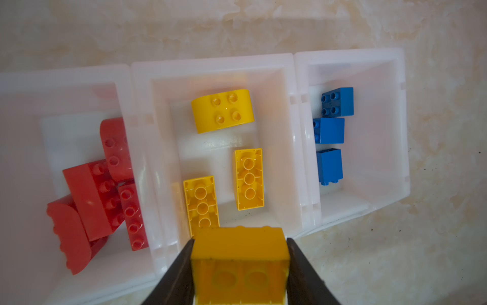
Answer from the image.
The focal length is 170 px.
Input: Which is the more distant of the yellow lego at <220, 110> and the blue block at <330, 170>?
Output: The blue block is the farther one.
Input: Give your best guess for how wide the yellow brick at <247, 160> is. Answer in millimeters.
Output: Just about 35mm.
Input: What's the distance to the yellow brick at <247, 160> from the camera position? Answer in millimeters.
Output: Looks like 198mm.
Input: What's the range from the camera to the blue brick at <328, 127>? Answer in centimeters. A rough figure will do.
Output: I'd say 22cm.
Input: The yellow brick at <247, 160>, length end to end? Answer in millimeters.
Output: Around 64mm, longest side.
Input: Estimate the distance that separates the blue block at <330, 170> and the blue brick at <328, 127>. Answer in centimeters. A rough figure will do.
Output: Close to 5cm.
